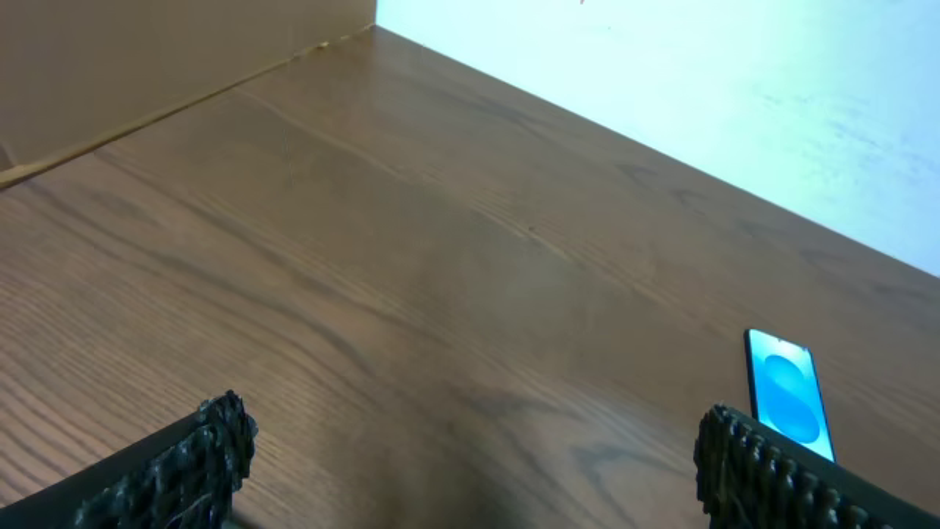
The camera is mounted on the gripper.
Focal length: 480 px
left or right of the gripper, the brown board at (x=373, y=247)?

left

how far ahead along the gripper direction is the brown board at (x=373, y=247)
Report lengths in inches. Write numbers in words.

fifteen inches

